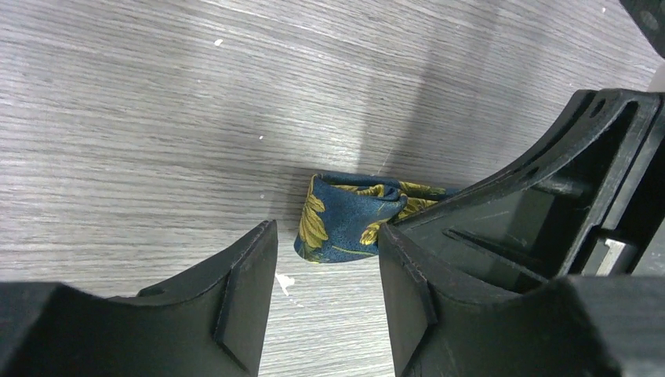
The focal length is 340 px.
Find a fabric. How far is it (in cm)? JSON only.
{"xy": [354, 202], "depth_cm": 16.3}
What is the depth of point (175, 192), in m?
0.156
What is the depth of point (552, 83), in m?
0.232
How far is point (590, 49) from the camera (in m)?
0.238
